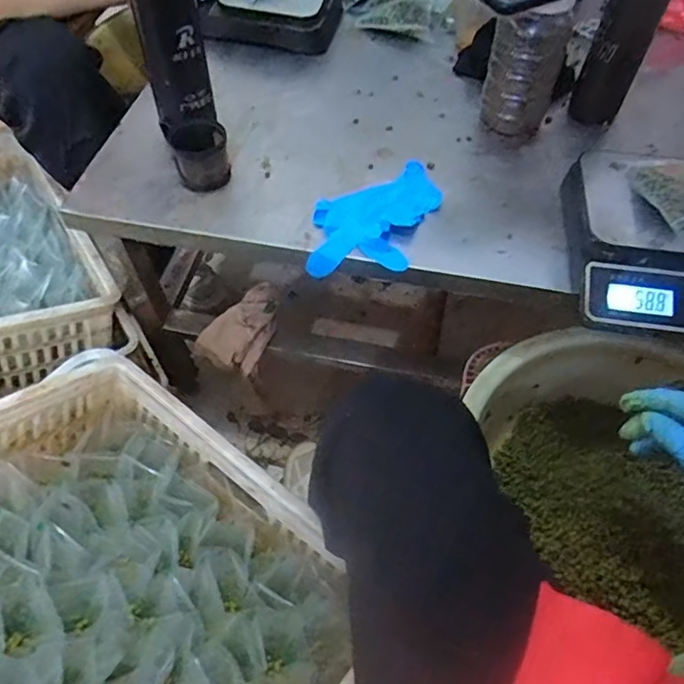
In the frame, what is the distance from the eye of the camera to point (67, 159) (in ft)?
2.587

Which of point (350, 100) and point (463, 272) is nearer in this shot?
point (463, 272)

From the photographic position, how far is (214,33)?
0.806 m

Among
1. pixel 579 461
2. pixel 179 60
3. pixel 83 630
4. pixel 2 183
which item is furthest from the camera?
pixel 2 183

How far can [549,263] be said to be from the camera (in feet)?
1.906

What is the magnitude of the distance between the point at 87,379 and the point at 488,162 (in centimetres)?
53.7

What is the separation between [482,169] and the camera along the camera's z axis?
2.225ft

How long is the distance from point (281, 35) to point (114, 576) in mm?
703

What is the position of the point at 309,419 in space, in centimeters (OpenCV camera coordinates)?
(-5.6, 13.3, 97.9)

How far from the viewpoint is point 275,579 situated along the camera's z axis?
0.563 meters

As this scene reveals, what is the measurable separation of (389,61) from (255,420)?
0.586m

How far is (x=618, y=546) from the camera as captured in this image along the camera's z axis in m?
0.631

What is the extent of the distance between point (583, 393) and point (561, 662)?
1.356ft

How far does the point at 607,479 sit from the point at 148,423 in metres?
0.542

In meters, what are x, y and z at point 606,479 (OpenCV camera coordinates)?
(0.314, 0.163, 0.667)

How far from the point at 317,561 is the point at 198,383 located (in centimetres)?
47.4

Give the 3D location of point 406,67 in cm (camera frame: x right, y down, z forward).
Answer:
(8.9, -37.7, 77.8)

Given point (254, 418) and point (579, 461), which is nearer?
point (579, 461)

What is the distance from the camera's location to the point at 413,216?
61.3cm

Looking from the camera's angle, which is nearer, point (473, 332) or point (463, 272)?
point (463, 272)

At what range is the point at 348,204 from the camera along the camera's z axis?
2.067 ft

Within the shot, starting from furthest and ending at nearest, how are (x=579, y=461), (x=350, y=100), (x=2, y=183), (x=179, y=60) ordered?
(x=2, y=183), (x=350, y=100), (x=579, y=461), (x=179, y=60)

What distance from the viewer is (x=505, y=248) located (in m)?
0.602
